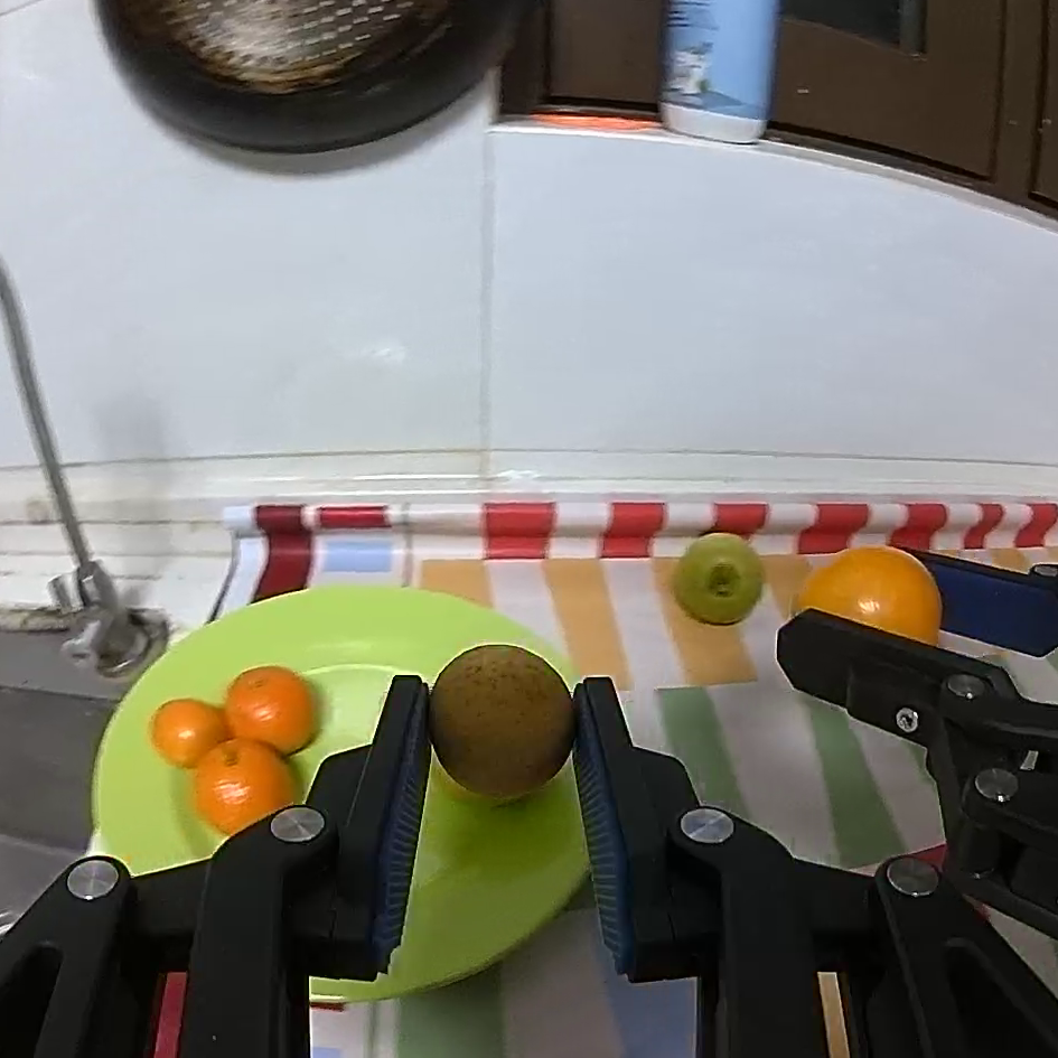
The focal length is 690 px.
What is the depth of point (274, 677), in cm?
27.6
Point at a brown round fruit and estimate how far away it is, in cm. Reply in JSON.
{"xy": [502, 720], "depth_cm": 10.9}
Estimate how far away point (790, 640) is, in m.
0.138
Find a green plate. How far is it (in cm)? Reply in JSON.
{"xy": [155, 811], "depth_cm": 23.5}
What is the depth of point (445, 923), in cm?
21.1
